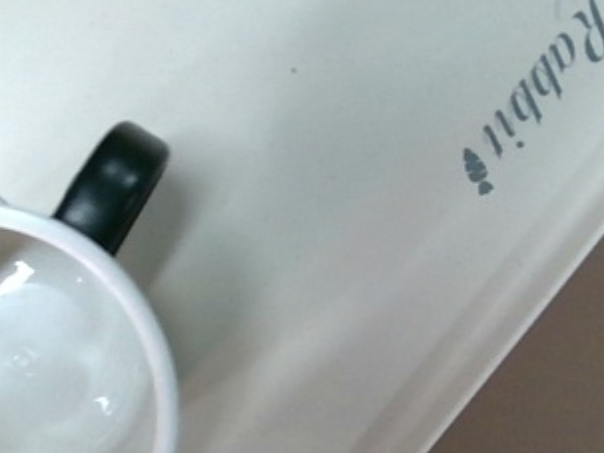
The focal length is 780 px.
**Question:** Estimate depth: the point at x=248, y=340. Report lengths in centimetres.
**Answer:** 26 cm

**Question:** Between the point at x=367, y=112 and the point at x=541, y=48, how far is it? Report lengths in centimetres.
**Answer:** 7 cm

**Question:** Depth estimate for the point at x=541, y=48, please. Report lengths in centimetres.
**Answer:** 28 cm

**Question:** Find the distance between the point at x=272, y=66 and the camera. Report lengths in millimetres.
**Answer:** 265 mm

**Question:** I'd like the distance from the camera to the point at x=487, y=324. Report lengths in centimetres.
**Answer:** 28 cm

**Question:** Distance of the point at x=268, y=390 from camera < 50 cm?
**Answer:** Yes

